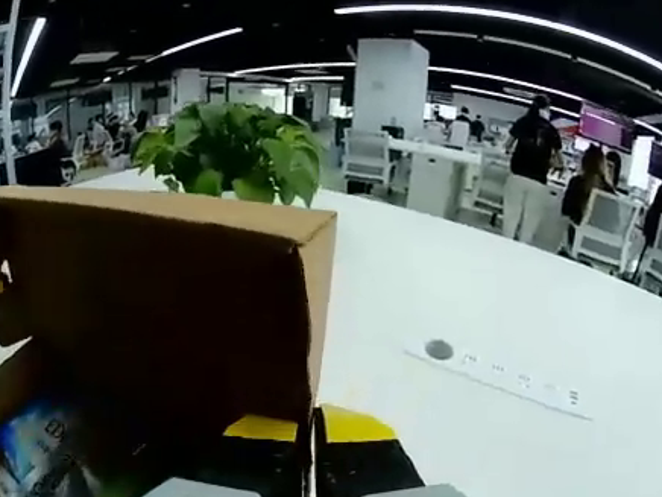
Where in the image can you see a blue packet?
[37,450]

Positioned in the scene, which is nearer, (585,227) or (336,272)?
(336,272)

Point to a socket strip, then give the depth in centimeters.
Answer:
[501, 374], 35.7 centimeters

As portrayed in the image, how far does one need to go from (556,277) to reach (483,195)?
2.39m

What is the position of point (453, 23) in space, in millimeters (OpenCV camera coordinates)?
(1939, -3447, 3796)

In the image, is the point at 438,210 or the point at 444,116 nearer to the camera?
the point at 438,210

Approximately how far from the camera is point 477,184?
9.152 ft

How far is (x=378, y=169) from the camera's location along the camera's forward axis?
3.19 metres

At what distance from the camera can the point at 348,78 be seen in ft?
17.27

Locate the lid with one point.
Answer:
(158, 298)

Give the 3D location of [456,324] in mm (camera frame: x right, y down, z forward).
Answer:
(193, 114, 456)

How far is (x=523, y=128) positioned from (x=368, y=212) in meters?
2.14

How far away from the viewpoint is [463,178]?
3.08 meters

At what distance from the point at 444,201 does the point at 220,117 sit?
281.1cm

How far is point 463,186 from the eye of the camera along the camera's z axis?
310.8cm

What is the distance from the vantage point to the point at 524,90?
15.973ft

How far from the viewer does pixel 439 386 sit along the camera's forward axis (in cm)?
34.0

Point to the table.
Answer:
(570,471)

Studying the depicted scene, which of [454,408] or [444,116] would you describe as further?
[444,116]

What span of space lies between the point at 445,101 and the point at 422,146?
3.38 meters

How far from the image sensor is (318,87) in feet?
17.63
